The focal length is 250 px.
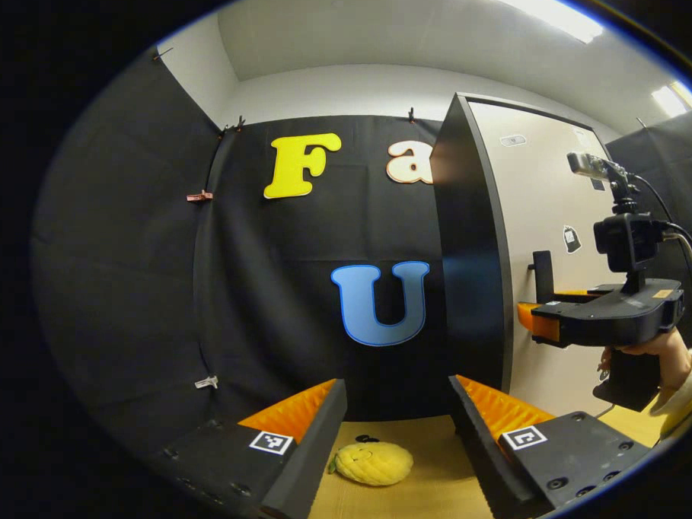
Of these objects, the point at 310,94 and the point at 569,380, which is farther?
the point at 310,94

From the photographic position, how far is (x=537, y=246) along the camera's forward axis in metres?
0.281

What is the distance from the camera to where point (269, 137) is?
865mm

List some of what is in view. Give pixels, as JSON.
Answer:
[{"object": "yellow pineapple plush", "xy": [372, 463]}, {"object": "bench", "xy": [430, 482]}]

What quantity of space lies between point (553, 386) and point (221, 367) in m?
0.972

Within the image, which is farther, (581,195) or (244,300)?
(244,300)

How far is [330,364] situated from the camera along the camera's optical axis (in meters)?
0.743

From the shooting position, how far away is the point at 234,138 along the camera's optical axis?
0.858 meters

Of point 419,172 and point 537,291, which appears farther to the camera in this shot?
point 419,172

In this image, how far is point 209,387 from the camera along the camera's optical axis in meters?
0.696

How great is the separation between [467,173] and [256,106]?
110.4 centimetres

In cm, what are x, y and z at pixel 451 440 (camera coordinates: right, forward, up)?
(28.9, 50.0, -64.4)

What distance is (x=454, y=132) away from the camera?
0.401m

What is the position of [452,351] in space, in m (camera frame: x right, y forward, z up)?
(0.270, 0.548, -0.277)

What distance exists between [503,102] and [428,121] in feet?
2.301

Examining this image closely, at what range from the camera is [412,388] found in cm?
70.9

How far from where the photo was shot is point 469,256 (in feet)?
1.362

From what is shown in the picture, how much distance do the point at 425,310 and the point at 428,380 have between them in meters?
0.290
